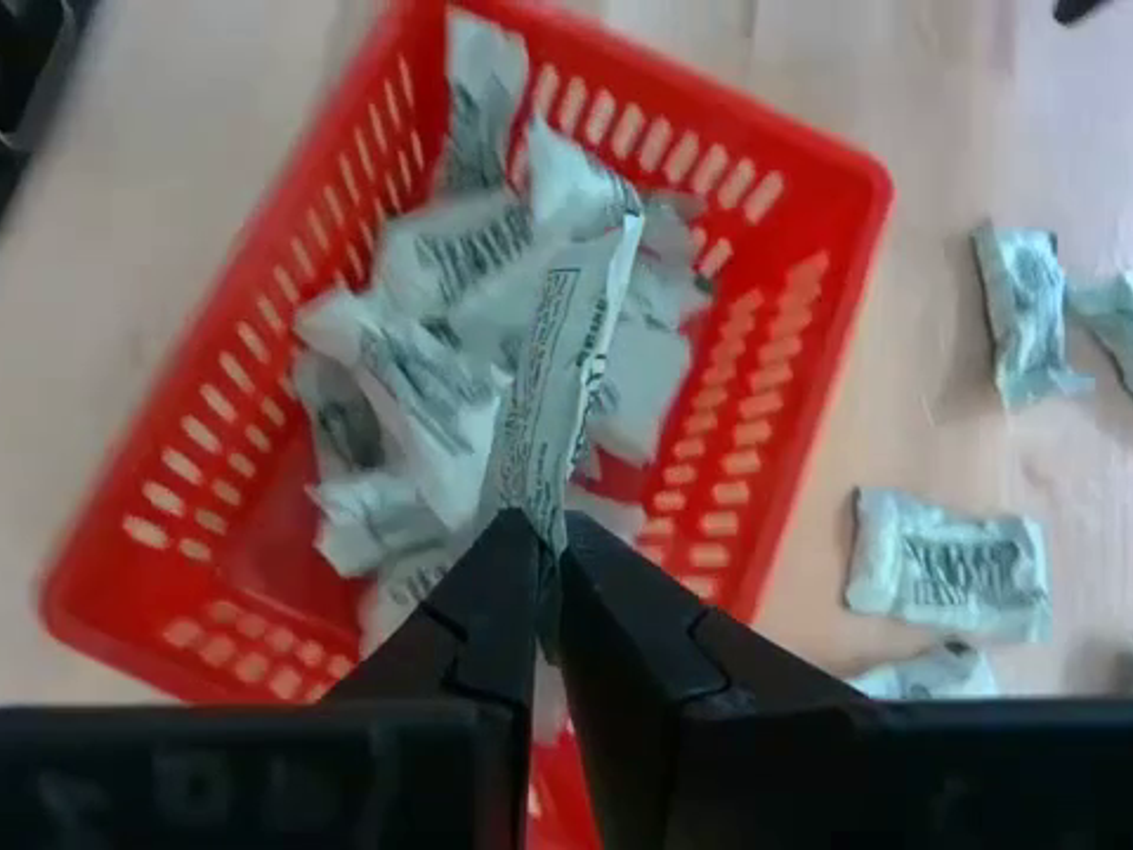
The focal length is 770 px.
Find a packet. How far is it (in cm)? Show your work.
Position in the image: (945, 570)
Edges: (855, 547), (1049, 589)
Size in the image = √((1049 − 855)² + (589 − 547)²) = 198 px
True size ≈ 5.0 cm
Depth = focal length × true size ÷ size in the image = 770 × 5.0 ÷ 198 = 19.4 cm
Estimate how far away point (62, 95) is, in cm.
20.4
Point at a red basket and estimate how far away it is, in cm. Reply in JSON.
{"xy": [194, 591], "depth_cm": 16.4}
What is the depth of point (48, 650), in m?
0.172
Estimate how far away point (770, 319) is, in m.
0.177
